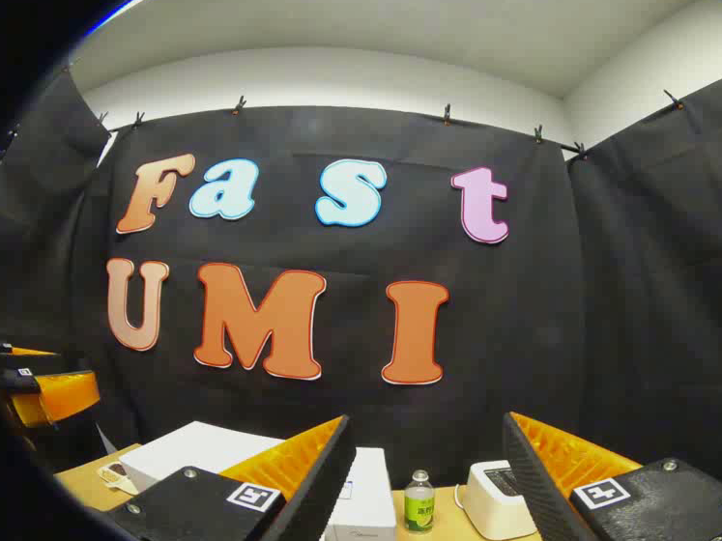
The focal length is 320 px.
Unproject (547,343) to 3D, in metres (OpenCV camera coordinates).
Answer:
(0.517, 0.235, 0.722)

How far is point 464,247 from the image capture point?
785mm

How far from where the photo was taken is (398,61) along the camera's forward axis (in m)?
1.491

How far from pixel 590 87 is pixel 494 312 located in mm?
1826

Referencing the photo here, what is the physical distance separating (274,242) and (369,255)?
0.828ft

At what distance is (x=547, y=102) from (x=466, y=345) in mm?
1914

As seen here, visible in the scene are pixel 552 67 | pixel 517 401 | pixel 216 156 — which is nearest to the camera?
pixel 517 401

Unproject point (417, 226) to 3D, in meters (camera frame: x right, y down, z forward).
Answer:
(0.146, -0.133, 0.795)

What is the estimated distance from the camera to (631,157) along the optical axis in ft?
2.043

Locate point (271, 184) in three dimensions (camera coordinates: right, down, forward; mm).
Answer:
(-262, -272, 808)

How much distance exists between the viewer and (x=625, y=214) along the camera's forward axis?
651 millimetres

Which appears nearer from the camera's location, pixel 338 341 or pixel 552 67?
pixel 338 341

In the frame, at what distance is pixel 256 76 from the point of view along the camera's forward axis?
130.9 cm

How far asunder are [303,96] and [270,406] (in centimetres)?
154.1

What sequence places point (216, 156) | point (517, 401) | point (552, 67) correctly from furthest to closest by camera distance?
point (552, 67)
point (216, 156)
point (517, 401)

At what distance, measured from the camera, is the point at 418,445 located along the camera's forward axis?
26.13 inches

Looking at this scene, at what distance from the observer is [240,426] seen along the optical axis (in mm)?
675

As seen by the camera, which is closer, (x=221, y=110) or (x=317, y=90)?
(x=221, y=110)

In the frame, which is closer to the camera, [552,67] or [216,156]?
[216,156]

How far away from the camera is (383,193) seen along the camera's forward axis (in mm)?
816

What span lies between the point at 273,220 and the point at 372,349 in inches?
17.83

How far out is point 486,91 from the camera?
1450 mm

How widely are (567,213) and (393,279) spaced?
0.638 m
